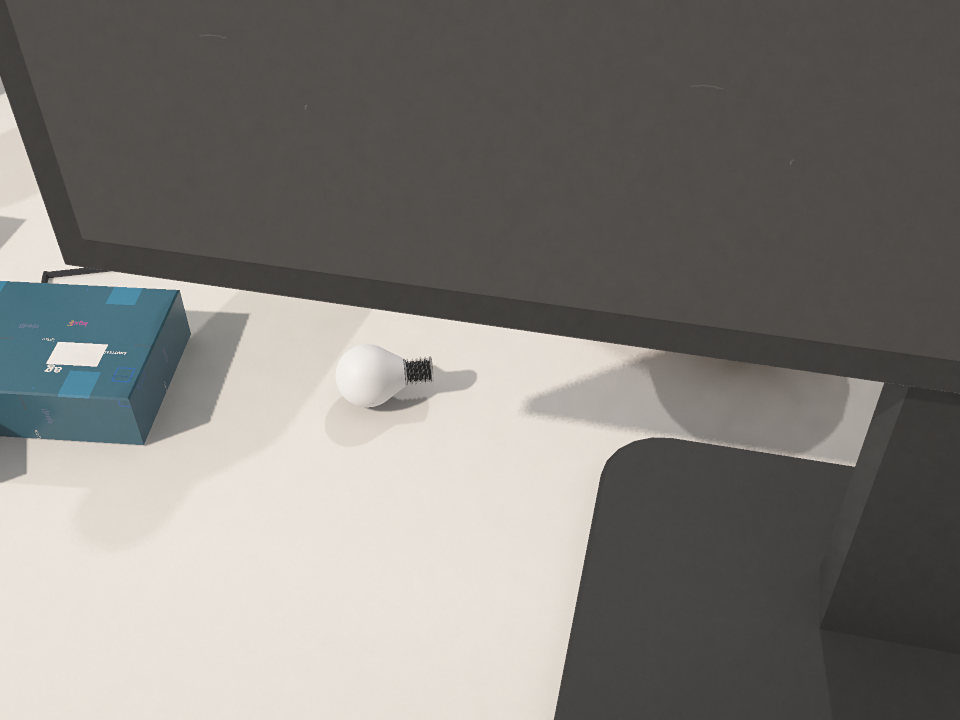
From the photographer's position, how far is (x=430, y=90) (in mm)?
248

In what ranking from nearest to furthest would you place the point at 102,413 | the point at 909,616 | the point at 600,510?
the point at 909,616 < the point at 600,510 < the point at 102,413

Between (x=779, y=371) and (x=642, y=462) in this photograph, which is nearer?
(x=642, y=462)

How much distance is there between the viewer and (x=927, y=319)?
0.260 meters

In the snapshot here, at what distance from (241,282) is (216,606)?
0.141 m

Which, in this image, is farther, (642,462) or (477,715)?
(642,462)

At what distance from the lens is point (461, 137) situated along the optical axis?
255 millimetres

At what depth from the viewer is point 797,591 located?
0.379 m

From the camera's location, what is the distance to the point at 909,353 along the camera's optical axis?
0.268 metres

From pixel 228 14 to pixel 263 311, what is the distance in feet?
0.884

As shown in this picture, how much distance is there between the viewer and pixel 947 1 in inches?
8.24

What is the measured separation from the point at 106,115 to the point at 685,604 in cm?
24.4

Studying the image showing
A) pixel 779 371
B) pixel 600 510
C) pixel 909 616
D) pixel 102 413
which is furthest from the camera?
pixel 779 371

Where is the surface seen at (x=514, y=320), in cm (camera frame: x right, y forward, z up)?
(0.9, 29.1, 1.1)

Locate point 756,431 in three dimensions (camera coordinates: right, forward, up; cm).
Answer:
(11.5, 44.8, -3.0)

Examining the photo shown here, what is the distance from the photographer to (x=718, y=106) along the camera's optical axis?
23.5cm

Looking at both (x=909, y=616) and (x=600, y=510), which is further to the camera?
(x=600, y=510)

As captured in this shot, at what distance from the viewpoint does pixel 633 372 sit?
0.474m

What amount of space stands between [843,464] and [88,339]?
1.031 feet

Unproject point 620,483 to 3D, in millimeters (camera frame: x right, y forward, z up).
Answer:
(54, 415, -47)

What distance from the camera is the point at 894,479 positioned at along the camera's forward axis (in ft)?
1.025

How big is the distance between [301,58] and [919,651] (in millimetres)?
275

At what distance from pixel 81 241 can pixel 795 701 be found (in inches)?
10.31
